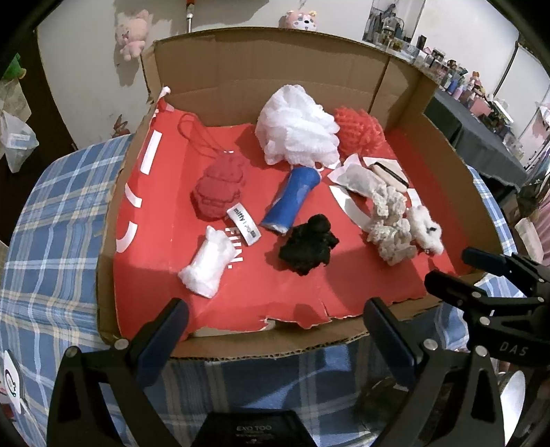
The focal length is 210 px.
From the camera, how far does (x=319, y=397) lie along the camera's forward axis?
0.120m

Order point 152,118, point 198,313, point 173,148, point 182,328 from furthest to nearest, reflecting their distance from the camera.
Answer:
1. point 173,148
2. point 152,118
3. point 198,313
4. point 182,328

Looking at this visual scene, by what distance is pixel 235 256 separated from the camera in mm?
171

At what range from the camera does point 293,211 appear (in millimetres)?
183

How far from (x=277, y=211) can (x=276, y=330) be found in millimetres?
98

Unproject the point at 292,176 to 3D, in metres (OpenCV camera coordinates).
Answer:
(0.017, -0.046, 0.200)

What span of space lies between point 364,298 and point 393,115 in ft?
0.930

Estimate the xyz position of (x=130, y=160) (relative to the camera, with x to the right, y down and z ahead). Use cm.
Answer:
(-11.6, -5.4, 13.7)

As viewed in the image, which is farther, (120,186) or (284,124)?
(284,124)

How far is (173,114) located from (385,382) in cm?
35.6

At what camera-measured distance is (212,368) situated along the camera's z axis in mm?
122

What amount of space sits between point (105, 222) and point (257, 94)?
22.0 centimetres

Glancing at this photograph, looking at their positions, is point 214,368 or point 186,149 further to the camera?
point 186,149

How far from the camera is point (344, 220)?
0.201m

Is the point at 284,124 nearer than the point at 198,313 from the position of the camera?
No

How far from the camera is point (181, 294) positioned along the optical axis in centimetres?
14.3

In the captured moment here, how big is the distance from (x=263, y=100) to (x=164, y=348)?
27.2 centimetres

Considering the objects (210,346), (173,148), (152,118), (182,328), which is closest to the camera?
(182,328)

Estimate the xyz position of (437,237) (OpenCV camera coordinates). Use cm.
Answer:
(18.8, 1.2, 19.3)

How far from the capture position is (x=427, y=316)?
156 mm

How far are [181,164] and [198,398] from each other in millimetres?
209

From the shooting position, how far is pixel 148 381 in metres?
0.053

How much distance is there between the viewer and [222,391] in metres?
0.115
